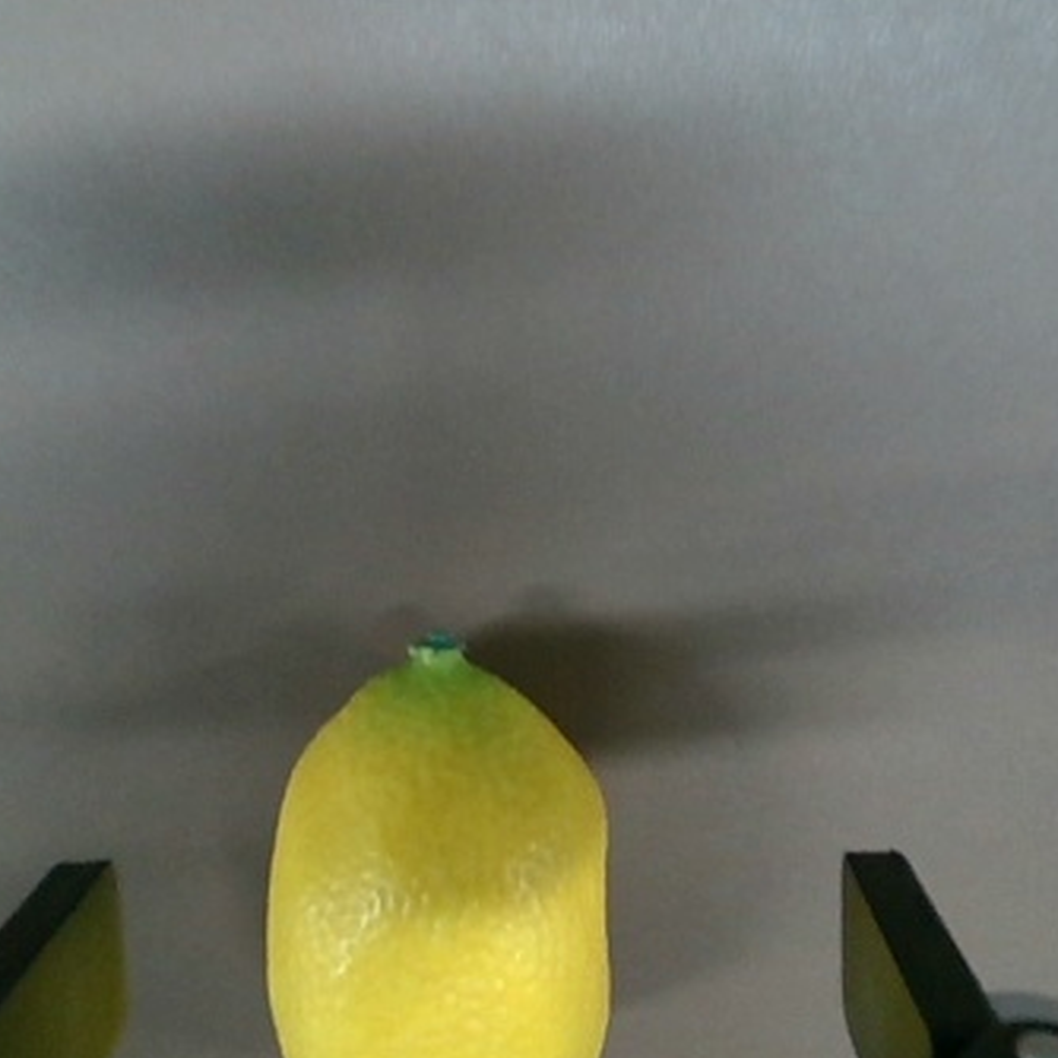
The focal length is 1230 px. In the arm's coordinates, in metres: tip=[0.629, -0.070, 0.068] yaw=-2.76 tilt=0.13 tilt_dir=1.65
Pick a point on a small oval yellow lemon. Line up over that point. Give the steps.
Small oval yellow lemon: pixel (438, 913)
Where the gripper would land: (510, 704)
Error right in the image ≈ -0.009 m
Error up in the image ≈ -0.020 m
Image right, in the arm's axes = (cos(yaw), sin(yaw)) = (cos(-2.76), sin(-2.76)) = (-0.928, -0.372)
Image up, in the arm's axes = (-sin(yaw), cos(yaw)) = (0.372, -0.928)
Move = error right × image right + error up × image up = -0.009 × (-0.928, -0.372) + (-0.020) × (0.372, -0.928) = (0.001, 0.022) m
Goal = tip + move = (0.629, -0.070) + (0.001, 0.022) = (0.630, -0.048) m
Distance to move = √(0.001² + 0.022²) = 0.022 m
Lined up to begin with (within 0.02 m)? 0.022 ≥ 0.02, so no
